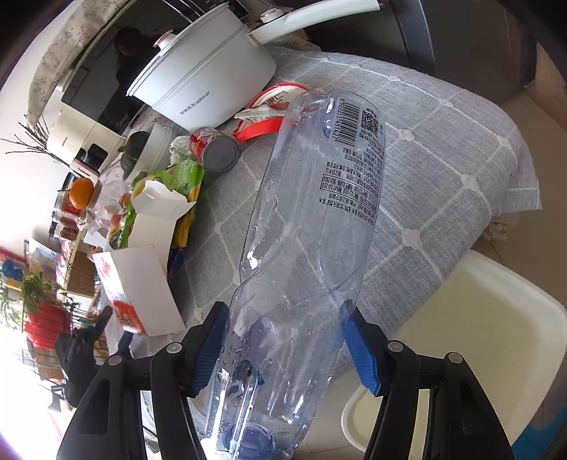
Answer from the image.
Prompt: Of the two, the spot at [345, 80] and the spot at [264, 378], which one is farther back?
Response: spot at [345, 80]

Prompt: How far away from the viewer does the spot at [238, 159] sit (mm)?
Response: 269

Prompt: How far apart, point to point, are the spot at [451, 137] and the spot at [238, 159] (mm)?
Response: 251

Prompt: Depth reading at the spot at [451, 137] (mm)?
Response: 131

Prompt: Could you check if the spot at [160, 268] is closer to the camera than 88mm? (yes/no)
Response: No.

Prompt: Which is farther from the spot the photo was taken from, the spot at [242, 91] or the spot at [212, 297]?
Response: spot at [242, 91]

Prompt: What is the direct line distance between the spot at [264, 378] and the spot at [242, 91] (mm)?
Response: 353

